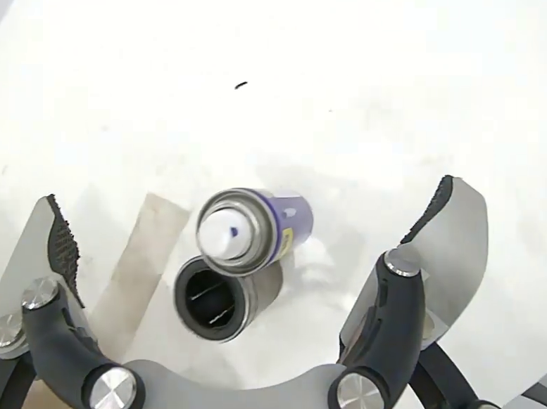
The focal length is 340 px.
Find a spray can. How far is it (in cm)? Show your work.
Position in the image: (244, 229)
Endpoints: (254, 189), (254, 272)
Size in pixels = 272 - 189 = 83 px
True size ≈ 4.0 cm
Depth = focal length × true size / size in pixels = 340 × 4.0 / 83 = 16.4 cm
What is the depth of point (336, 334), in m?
0.233
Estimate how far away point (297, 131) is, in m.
0.249
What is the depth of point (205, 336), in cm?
19.8
